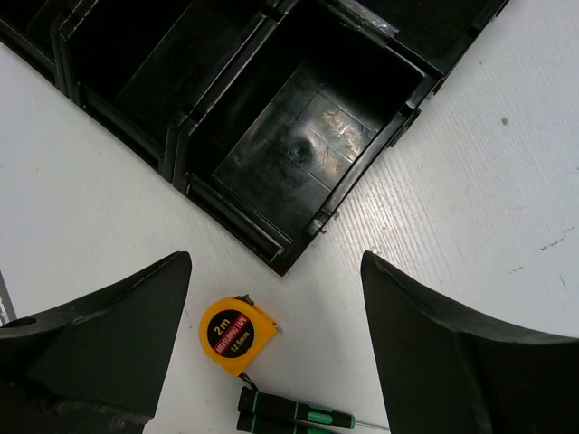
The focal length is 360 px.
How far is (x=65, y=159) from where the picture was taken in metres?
0.34

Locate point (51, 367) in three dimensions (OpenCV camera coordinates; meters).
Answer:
(-0.044, 0.027, 0.064)

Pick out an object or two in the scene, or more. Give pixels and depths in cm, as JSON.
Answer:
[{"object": "yellow tape measure", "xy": [236, 335], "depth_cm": 29.1}]

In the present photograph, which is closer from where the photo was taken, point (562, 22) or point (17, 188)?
point (562, 22)

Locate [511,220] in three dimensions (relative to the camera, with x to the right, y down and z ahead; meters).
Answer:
(0.187, -0.002, 0.296)

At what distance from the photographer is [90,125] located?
337 millimetres

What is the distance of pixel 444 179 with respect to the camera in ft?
1.00

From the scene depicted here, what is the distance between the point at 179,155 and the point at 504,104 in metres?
0.28

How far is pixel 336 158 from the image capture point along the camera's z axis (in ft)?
1.02

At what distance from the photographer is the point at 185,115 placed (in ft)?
0.81

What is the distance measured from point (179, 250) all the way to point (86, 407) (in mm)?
253

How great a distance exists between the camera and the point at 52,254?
333mm

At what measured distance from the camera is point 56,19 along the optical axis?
0.26 meters

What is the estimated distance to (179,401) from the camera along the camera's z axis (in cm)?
31.2

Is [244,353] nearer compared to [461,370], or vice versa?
[461,370]

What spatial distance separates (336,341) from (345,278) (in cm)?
5.4

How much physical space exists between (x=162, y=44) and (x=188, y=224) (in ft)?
0.57

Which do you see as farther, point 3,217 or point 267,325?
point 3,217
